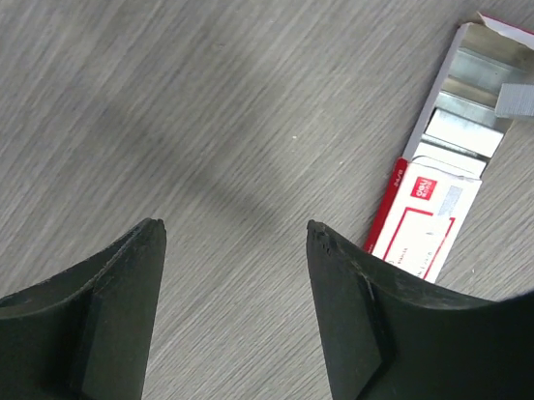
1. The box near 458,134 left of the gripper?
No
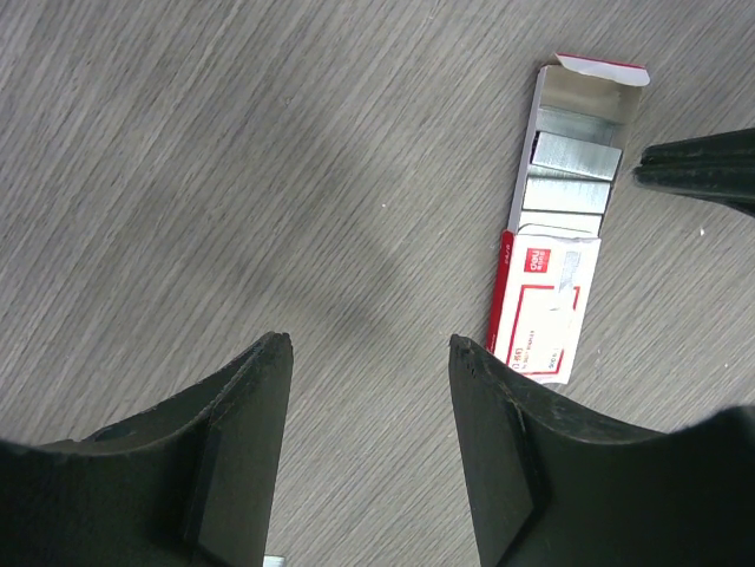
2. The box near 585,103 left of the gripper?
No
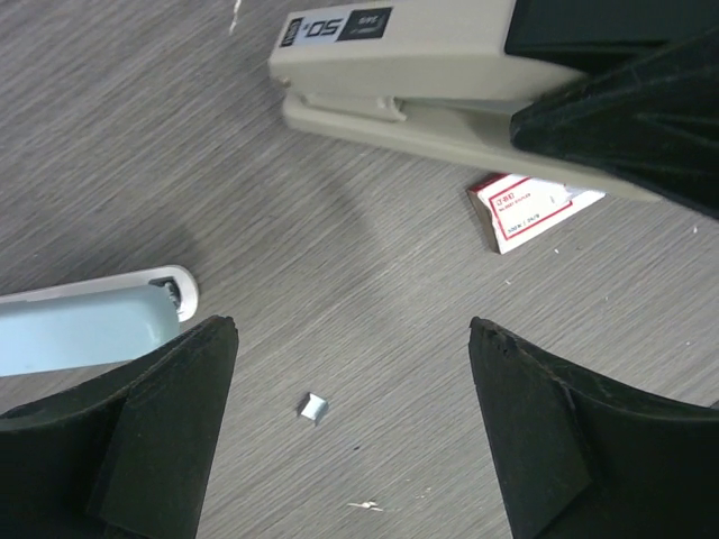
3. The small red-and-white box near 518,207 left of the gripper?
No
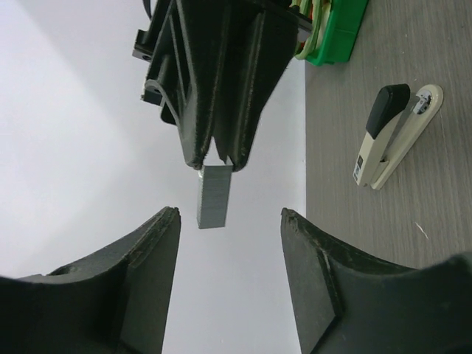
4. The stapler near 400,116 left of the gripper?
No
